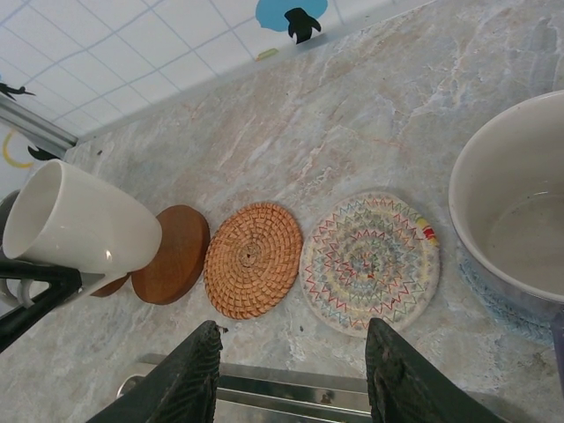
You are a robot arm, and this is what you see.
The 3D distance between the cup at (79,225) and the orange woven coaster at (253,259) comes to 0.139 meters.
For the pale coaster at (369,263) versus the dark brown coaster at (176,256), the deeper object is the dark brown coaster.
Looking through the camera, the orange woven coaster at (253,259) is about 0.307 meters away.
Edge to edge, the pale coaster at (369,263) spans 0.103 meters.
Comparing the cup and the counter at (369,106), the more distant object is the counter.
